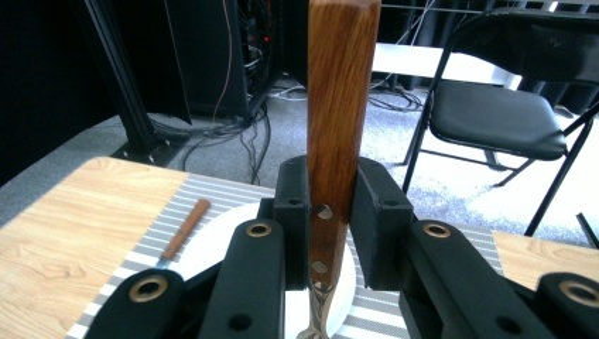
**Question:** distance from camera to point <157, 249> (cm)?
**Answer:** 38.9 centimetres.

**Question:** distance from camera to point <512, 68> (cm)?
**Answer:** 74.4 centimetres.

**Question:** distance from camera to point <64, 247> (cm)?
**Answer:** 39.0 centimetres.

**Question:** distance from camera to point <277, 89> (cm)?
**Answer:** 204.8 centimetres.

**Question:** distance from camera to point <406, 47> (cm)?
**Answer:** 154.2 centimetres.

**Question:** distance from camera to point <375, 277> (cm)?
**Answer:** 8.0 centimetres.

